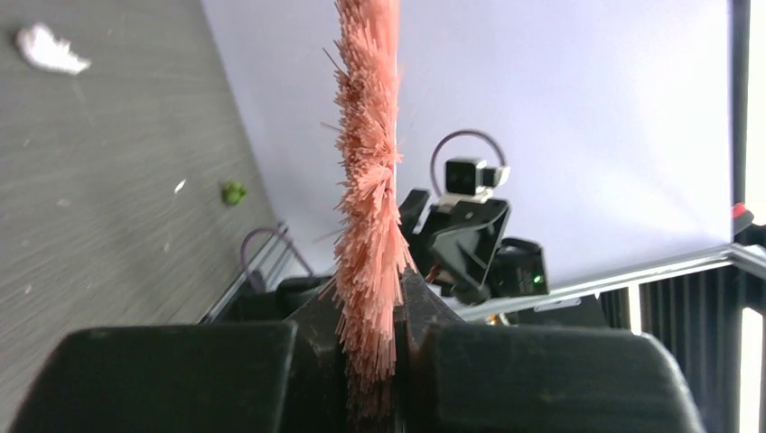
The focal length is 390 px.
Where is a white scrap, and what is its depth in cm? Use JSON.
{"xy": [46, 53], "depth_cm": 31.3}
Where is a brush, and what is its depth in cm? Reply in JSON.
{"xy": [376, 289], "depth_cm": 8.4}
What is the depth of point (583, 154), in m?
0.781
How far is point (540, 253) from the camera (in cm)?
43.3
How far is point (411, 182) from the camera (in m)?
0.788
